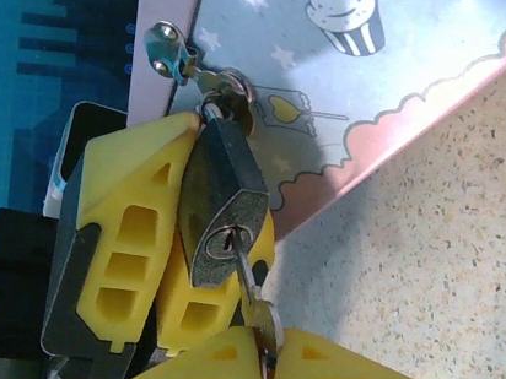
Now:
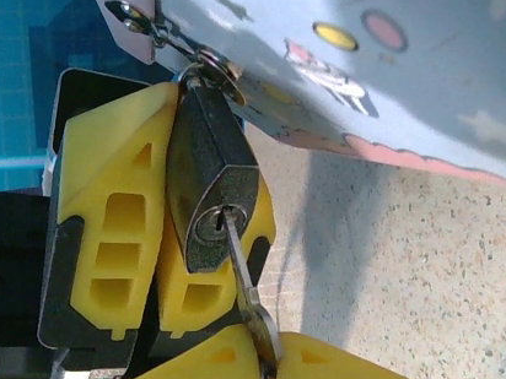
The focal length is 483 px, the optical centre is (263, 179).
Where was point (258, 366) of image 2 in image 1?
on the gripper
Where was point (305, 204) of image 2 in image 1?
[278, 291]
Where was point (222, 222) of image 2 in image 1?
moved
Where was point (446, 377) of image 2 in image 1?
out of view
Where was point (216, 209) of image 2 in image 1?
moved
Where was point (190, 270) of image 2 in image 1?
moved
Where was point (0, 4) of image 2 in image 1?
out of view
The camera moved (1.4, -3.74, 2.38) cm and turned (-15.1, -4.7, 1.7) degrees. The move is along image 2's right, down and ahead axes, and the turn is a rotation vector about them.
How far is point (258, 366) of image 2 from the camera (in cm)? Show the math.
In image 1: it moves with the camera, so can't triangulate
Depth ≈ 7.6 cm
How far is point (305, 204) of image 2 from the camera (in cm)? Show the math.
In image 1: (278, 291)
Lens distortion: small
Without the rotation = (278, 291) rotated by (15.1, 4.7, -1.7) degrees = (319, 161)
Shift in y = 161 − 204 = -43 px
Pixels from centre = 161 − 179 = -18 px
Depth = (focal length × move down − pixels from centre × move ahead) ÷ shift = (483 × (-3.74) − (-18) × 2.38) ÷ (-43) = (-1806.42 − (-42.84)) ÷ (-43) = -1763.58 ÷ (-43) = 41.0 cm
